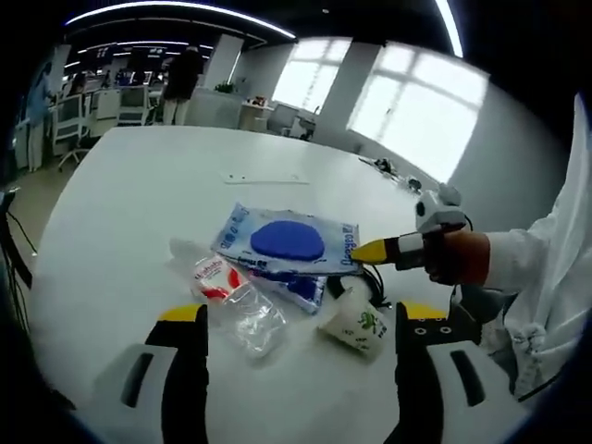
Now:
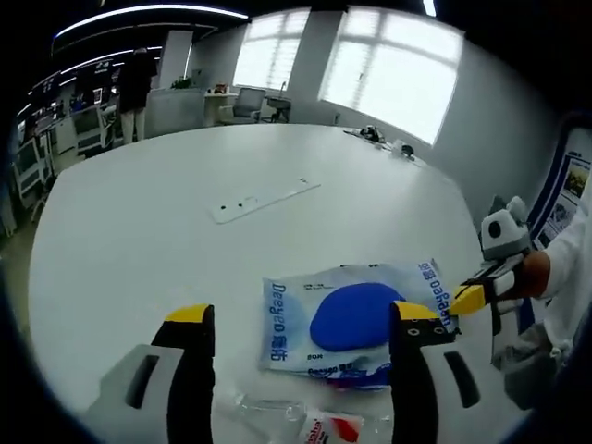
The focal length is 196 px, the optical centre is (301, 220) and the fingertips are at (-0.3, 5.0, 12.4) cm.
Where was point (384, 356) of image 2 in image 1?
[290, 266]
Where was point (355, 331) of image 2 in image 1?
[277, 244]
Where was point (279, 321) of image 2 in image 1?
[235, 226]
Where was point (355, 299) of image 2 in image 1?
[288, 229]
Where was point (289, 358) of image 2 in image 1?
[230, 248]
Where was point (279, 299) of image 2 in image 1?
[242, 217]
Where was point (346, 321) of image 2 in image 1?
[275, 238]
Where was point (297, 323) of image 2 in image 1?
[246, 232]
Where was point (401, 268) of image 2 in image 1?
[328, 222]
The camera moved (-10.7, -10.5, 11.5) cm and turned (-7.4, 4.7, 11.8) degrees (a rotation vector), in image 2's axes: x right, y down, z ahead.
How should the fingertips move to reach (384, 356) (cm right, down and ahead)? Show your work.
Same point in image 1: (290, 266)
Lens distortion: too large to triangulate
Estimated depth ≈ 14.8 cm
Right of the camera ≈ 8.3 cm
Down from the camera ≈ 13.7 cm
Offset = (right, down, depth) − fingertips = (8.3, 13.7, 14.8) − (-0.3, 5.0, 12.4) = (8.6, 8.7, 2.4) cm
Between the fingers? no
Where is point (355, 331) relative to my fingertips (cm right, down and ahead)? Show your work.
Same point in image 1: (277, 244)
Lens distortion: too large to triangulate
Estimated depth ≈ 16.9 cm
Right of the camera ≈ 5.5 cm
Down from the camera ≈ 11.3 cm
Offset = (right, down, depth) − fingertips = (5.5, 11.3, 16.9) − (-0.3, 5.0, 12.4) = (5.8, 6.3, 4.5) cm
Between the fingers? no
